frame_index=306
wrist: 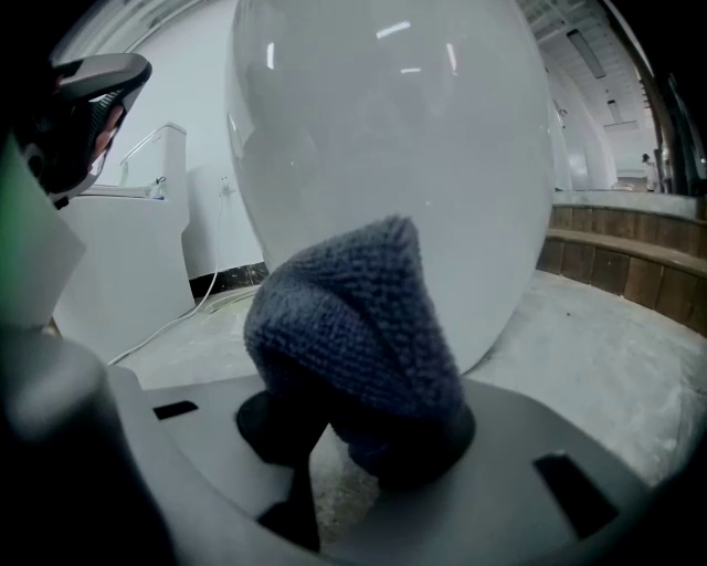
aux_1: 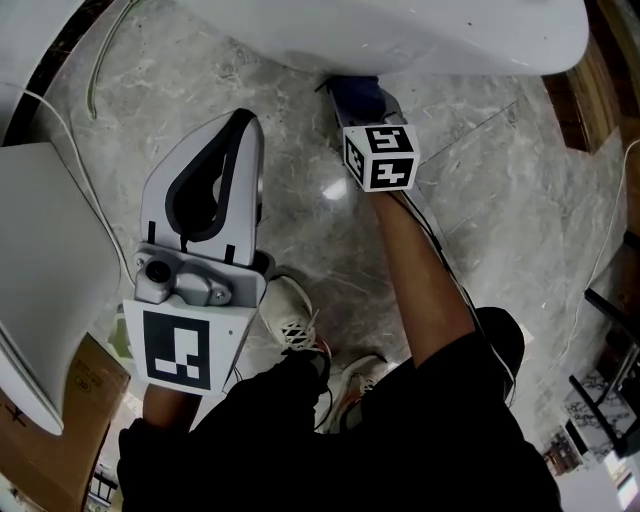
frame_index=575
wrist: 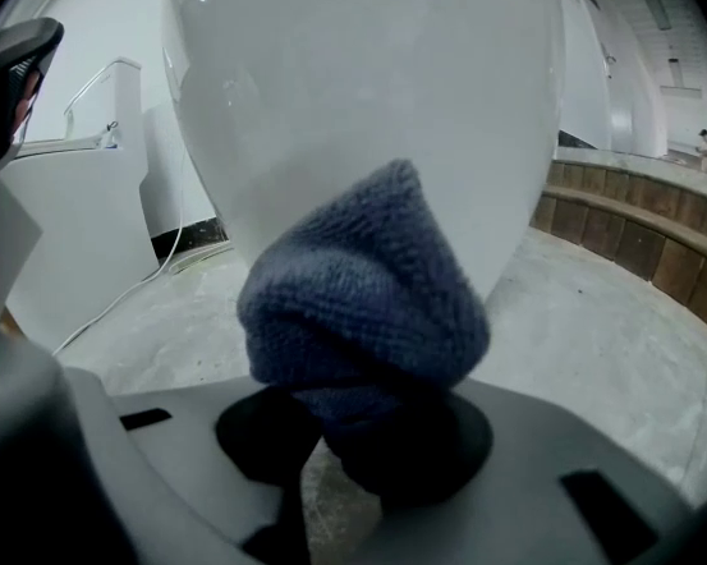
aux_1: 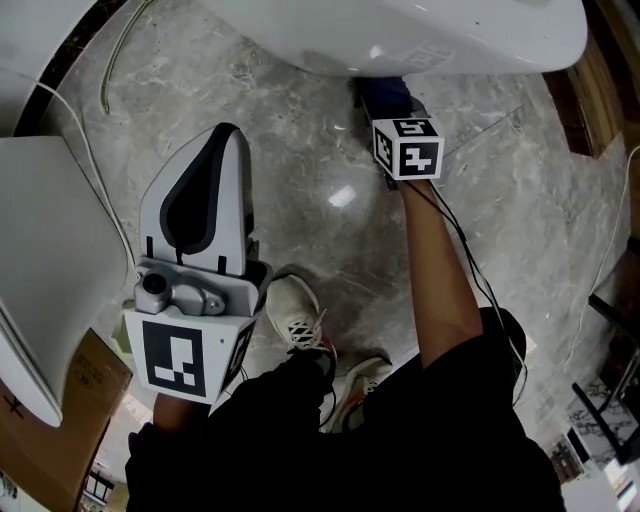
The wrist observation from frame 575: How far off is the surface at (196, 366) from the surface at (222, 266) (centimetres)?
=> 29.3 cm.
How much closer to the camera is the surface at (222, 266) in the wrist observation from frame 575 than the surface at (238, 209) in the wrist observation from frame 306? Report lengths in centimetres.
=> 13.8 cm.
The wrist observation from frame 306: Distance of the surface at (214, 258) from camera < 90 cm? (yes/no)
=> Yes.
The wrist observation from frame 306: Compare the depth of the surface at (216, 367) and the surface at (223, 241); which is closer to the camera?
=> The surface at (216, 367).
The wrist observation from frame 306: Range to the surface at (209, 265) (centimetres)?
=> 57.3 cm.
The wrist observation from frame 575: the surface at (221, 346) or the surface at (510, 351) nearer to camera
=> The surface at (510, 351).
